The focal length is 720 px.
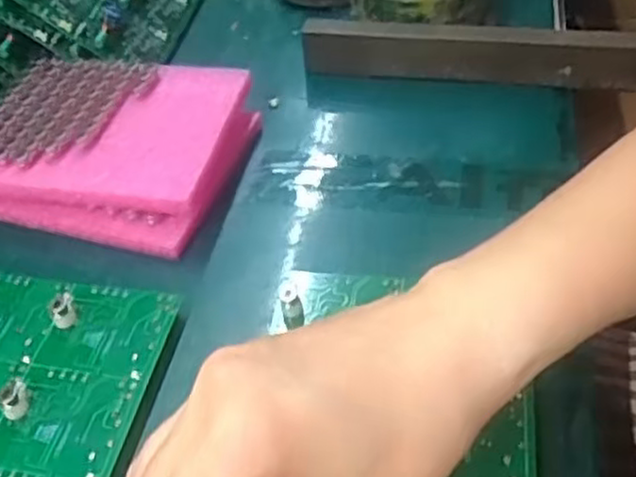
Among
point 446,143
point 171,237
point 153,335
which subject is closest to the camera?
point 153,335

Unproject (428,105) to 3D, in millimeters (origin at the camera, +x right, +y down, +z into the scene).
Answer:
(67, -81, 435)

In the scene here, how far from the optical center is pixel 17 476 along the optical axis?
10.73 inches

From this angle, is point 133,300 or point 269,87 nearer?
point 133,300

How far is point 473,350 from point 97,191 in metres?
0.21

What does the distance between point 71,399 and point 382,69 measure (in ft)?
0.89

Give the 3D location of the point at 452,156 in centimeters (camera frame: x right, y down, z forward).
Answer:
(7.4, -4.5, 39.7)

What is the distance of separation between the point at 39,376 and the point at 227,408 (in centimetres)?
14.9

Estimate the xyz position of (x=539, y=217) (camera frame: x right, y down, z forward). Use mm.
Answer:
(80, -8, 261)

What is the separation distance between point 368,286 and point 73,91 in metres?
0.21

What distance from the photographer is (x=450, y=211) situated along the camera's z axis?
1.211 ft

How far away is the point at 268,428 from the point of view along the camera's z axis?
190mm

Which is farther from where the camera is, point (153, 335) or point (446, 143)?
point (446, 143)

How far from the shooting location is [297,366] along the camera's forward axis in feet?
0.67

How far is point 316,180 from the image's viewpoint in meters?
0.39

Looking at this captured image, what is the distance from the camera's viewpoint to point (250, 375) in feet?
0.65

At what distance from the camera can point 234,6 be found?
0.53m

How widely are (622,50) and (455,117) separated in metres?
0.10

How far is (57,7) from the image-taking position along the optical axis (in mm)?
434

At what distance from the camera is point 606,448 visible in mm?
404

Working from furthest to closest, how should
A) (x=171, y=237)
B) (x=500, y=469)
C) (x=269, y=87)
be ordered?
(x=269, y=87)
(x=171, y=237)
(x=500, y=469)

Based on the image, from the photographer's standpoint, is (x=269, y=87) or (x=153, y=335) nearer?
(x=153, y=335)

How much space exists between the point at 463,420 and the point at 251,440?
2.48 inches
